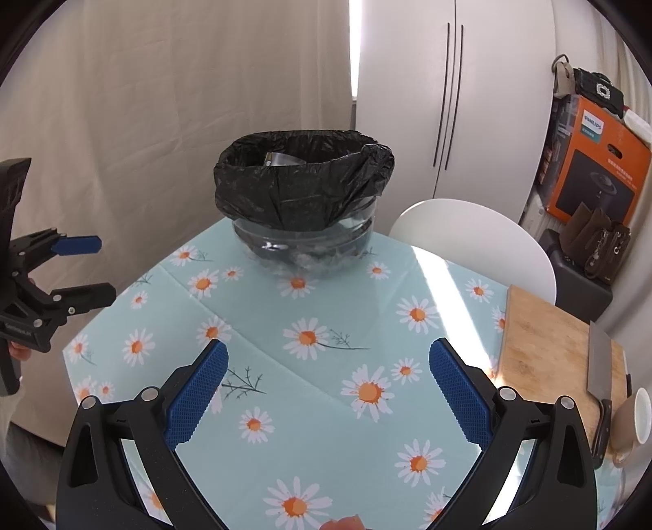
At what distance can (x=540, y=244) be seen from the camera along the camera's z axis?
2.612 ft

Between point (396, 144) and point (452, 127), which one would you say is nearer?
point (452, 127)

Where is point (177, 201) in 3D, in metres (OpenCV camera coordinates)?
(-0.419, -0.197, 0.601)

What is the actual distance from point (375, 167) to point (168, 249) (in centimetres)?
64.3

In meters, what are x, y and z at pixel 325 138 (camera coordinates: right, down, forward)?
(0.000, -0.244, 0.418)

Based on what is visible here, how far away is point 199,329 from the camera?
31.8 centimetres

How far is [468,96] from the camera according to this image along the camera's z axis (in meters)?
0.799

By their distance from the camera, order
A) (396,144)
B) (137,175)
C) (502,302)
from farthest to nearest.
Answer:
(396,144)
(137,175)
(502,302)

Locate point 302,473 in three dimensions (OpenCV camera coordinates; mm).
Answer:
(-23, 202, 189)

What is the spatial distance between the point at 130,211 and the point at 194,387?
63.8cm

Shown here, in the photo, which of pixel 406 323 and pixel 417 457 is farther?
pixel 406 323

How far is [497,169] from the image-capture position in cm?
93.0

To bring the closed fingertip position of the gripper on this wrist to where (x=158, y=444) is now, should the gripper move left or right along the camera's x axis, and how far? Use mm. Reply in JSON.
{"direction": "left", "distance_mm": 45}

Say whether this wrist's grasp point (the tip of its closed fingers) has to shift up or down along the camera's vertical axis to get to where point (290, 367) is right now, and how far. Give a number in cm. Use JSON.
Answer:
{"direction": "down", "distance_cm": 7.8}

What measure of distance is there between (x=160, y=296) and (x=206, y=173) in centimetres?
45.0

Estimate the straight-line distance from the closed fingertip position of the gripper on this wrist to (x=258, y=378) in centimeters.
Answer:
18.5

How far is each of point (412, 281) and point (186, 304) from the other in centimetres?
36.0

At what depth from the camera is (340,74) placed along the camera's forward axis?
0.934 metres

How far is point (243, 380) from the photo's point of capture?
267 mm

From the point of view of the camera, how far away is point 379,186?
293mm

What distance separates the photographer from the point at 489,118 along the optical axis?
807mm

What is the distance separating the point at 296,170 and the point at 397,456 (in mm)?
318

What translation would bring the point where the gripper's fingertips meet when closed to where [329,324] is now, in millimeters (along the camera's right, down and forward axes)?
(4, 35, 199)

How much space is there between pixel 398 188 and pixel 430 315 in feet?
3.778

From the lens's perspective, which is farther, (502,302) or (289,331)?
(502,302)

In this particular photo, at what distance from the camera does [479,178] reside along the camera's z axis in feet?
3.334

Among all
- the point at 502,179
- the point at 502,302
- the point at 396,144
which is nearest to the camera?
the point at 502,302
